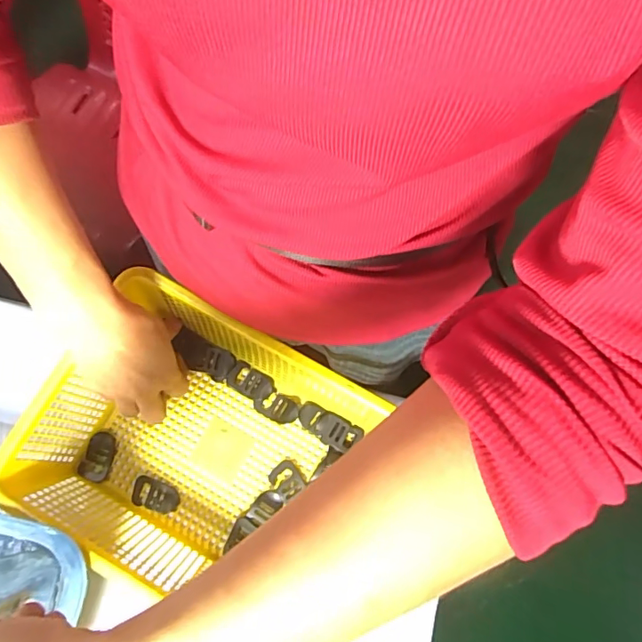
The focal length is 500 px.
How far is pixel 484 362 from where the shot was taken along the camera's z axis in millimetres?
168

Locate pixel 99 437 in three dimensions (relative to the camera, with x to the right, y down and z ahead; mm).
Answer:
(-204, 107, 456)

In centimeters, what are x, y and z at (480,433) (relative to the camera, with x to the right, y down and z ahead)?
(4.9, 3.5, 15.3)

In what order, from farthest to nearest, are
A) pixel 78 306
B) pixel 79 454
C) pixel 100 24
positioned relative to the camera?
pixel 100 24 > pixel 79 454 > pixel 78 306

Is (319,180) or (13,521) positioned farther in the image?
(13,521)

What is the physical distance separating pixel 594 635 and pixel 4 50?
1.639 metres

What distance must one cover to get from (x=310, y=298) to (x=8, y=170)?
189mm

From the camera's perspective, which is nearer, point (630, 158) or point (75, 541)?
point (630, 158)

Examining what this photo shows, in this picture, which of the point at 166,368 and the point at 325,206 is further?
the point at 166,368

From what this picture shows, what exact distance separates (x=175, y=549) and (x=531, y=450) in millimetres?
369

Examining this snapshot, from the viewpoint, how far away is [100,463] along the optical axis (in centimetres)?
45.4

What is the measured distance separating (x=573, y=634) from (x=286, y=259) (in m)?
1.448

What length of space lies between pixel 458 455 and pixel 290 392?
325 mm

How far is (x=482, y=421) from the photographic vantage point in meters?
0.154

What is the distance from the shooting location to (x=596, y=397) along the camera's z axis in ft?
0.485

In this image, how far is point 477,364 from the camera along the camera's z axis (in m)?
0.169

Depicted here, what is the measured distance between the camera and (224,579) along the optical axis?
16.5cm

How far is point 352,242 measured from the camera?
27.2 centimetres

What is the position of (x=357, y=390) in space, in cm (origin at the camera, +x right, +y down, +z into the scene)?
(2.8, 5.3, 37.9)

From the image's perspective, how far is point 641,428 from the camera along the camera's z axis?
0.147 m

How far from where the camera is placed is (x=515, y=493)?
149 millimetres

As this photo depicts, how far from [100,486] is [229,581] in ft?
1.093

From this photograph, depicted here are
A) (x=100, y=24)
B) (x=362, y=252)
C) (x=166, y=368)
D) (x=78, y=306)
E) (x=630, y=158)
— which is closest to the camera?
(x=630, y=158)
